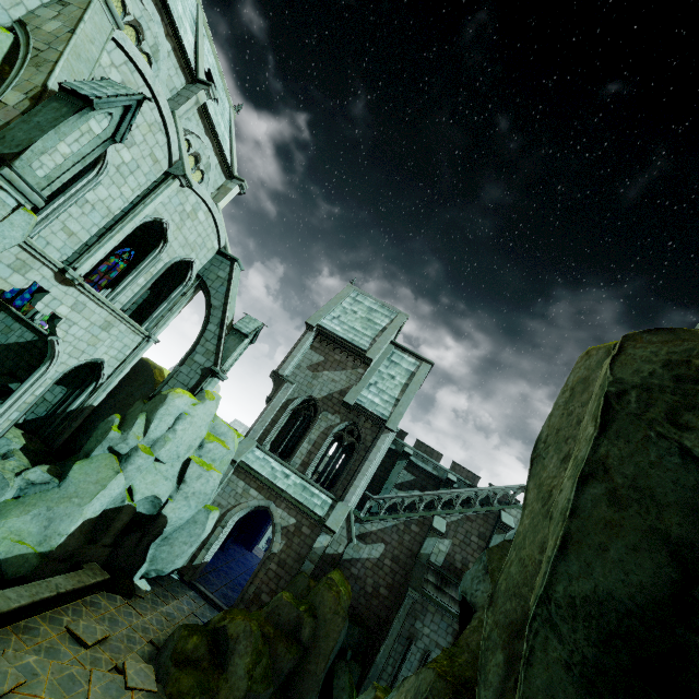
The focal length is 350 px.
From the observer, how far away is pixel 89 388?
57.3ft

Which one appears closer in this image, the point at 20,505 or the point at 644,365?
the point at 644,365

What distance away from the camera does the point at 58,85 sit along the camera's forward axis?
7914 mm

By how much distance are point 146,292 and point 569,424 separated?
21386 mm

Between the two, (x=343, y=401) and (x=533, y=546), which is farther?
(x=343, y=401)

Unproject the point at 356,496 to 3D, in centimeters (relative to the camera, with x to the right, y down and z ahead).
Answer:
(41, 853, 2030)

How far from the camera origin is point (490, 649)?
4219mm

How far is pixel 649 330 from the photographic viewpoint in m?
3.67

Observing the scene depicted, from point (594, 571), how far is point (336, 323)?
73.9 feet

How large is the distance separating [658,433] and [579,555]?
1.28 metres

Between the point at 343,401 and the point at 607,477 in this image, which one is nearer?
the point at 607,477

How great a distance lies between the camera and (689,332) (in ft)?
11.1

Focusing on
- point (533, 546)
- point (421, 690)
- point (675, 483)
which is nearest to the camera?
point (675, 483)

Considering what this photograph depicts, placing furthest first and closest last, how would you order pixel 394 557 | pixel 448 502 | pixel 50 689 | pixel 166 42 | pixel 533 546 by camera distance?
pixel 448 502
pixel 394 557
pixel 166 42
pixel 50 689
pixel 533 546

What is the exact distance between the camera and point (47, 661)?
9.73 metres

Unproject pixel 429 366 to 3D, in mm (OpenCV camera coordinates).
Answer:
(5900, 1244, 25688)

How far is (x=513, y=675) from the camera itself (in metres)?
3.72

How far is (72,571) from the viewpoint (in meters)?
13.2

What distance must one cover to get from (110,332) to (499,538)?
2313 cm

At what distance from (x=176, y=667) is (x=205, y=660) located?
1035 millimetres

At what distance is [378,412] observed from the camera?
2200 centimetres

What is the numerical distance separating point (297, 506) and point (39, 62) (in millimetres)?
19719

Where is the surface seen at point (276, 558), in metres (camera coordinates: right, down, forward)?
(-3.87, 11.16, 18.64)
